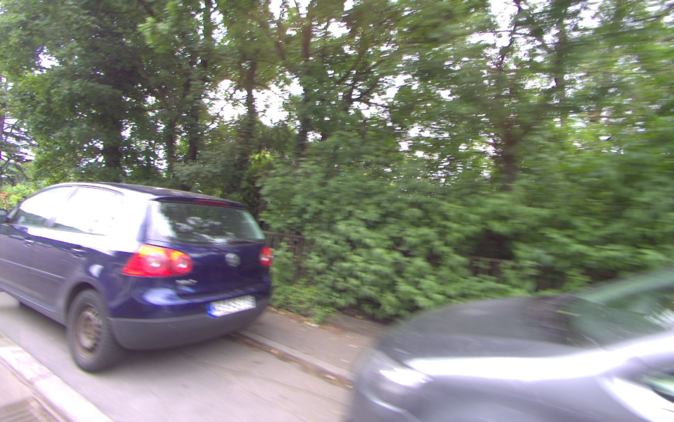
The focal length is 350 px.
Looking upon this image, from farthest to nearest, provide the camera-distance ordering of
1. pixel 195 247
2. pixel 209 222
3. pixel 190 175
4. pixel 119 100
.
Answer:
pixel 119 100 > pixel 190 175 > pixel 209 222 > pixel 195 247

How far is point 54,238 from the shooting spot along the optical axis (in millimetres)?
3117

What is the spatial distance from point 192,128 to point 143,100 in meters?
1.86

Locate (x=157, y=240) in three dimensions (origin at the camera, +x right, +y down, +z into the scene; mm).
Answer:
(-1365, 146, 2616)

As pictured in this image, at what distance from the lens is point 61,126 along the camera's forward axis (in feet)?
23.1

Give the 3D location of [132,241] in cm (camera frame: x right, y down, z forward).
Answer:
(-160, 16, 269)

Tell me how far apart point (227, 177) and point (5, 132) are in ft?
72.9

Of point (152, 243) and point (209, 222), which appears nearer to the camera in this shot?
point (152, 243)

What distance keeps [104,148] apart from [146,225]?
20.5 feet

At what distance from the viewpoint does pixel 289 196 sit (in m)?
5.64

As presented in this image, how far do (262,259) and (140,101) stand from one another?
6.33 m

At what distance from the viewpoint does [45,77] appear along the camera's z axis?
766 centimetres

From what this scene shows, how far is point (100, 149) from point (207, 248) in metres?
6.61

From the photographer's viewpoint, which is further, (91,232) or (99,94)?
(99,94)

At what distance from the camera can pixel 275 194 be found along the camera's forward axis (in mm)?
5124

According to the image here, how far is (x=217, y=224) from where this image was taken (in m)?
3.68

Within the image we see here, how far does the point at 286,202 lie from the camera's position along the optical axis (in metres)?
5.47

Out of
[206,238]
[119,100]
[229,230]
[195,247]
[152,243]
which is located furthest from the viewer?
[119,100]

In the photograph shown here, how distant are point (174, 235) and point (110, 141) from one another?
5.02 m

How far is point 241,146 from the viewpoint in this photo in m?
6.86

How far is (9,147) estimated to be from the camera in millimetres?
19734

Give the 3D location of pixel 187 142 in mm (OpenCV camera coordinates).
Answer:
(-3111, -1542, 7135)

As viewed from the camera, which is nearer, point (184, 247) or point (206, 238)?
point (184, 247)
